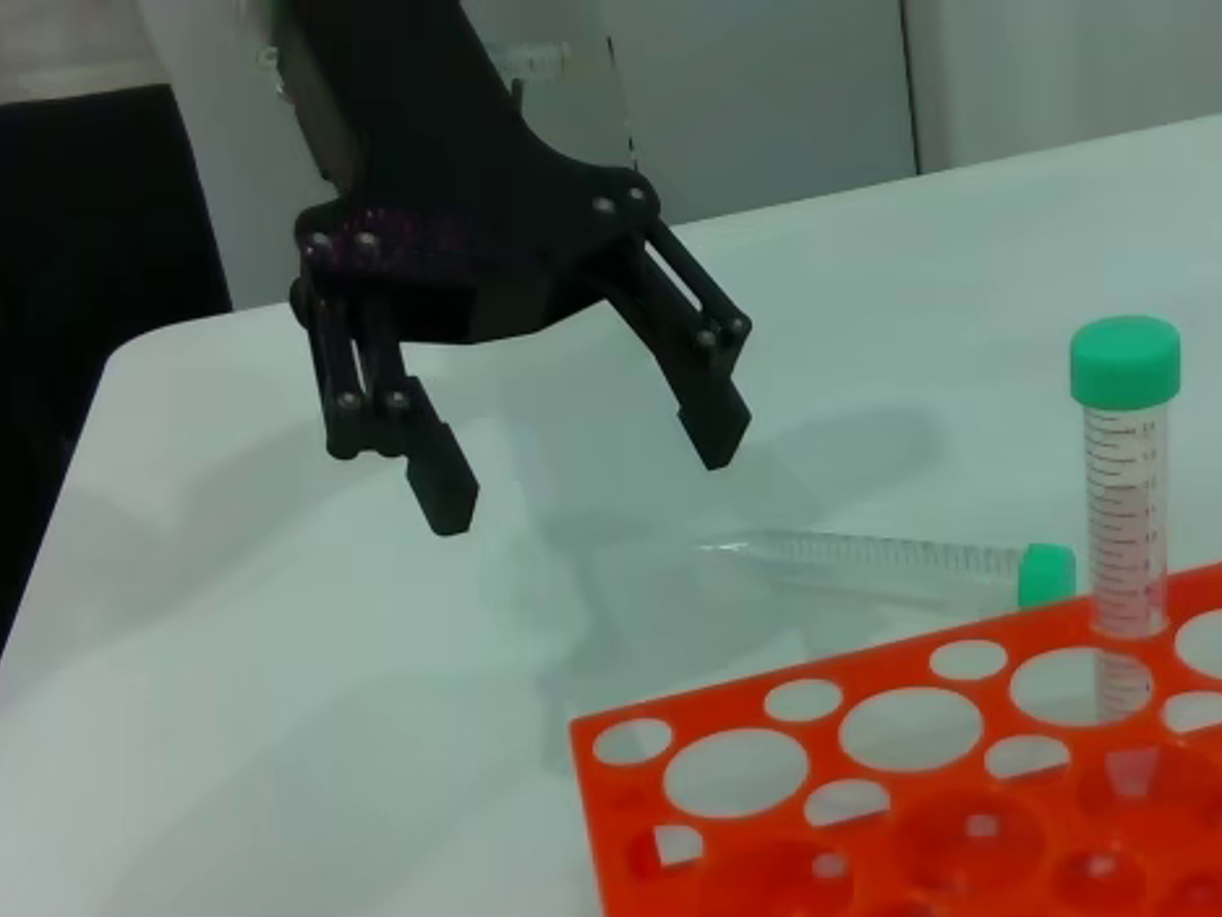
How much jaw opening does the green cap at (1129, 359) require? about 0.020 m
